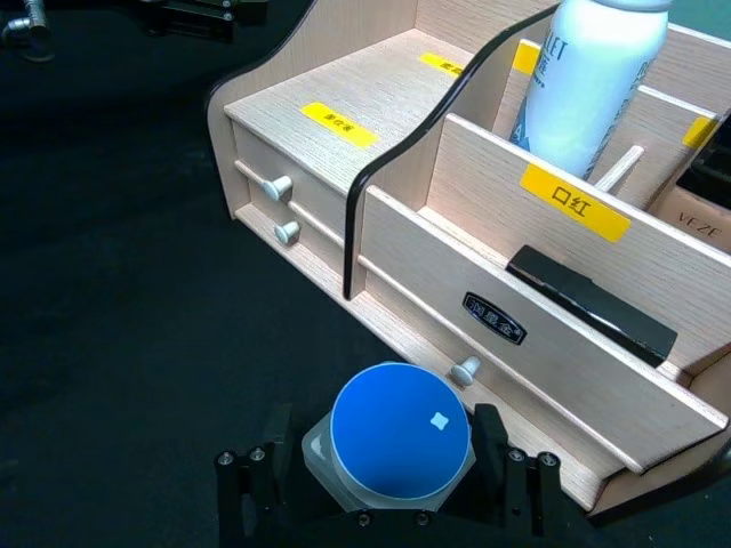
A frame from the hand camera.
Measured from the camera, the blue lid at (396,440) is 17.0 centimeters away.
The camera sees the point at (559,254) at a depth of 21.7 centimeters.
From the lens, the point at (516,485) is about 12.6 centimeters away.
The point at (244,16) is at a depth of 28.0 centimeters.
